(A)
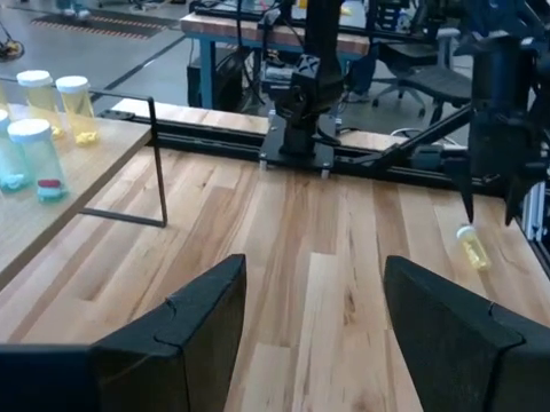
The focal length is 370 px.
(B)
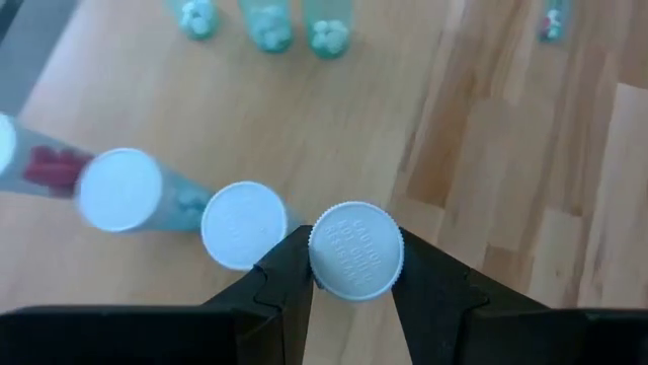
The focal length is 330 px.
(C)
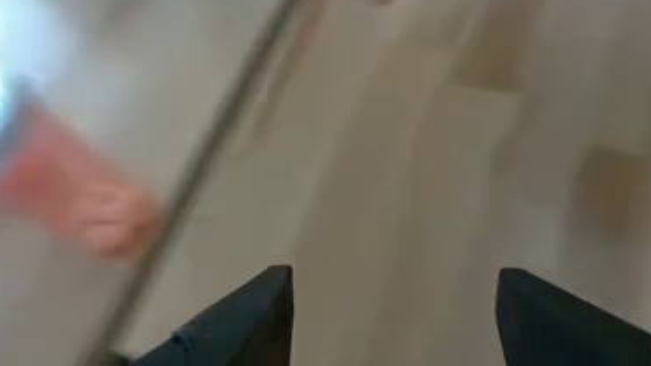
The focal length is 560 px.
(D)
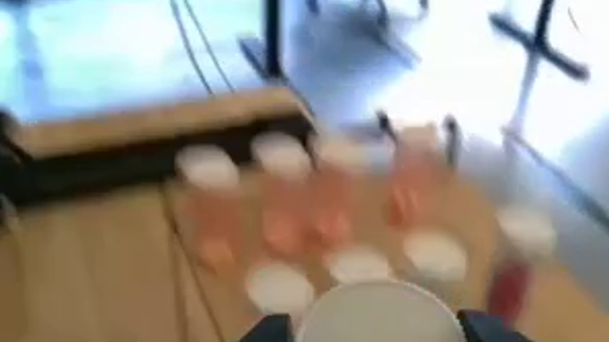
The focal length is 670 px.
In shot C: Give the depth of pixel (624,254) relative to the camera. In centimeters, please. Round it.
about 27 cm

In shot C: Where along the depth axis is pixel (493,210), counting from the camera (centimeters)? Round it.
about 29 cm

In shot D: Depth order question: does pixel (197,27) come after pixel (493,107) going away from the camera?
yes

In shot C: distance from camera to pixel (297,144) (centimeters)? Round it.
about 33 cm

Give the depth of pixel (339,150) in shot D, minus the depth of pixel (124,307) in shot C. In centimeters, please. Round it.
21 cm

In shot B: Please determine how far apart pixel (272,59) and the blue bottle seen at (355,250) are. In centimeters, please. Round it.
about 12 cm

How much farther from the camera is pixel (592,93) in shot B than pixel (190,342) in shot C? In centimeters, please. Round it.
24 cm

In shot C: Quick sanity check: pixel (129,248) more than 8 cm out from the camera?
yes

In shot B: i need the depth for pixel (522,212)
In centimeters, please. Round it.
about 30 cm

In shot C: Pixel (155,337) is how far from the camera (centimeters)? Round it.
about 30 cm

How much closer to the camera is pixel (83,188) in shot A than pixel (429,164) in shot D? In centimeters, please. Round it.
8 cm

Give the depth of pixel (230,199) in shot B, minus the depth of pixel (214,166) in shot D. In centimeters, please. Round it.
-25 cm

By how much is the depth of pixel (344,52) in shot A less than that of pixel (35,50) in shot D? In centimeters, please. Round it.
153 cm

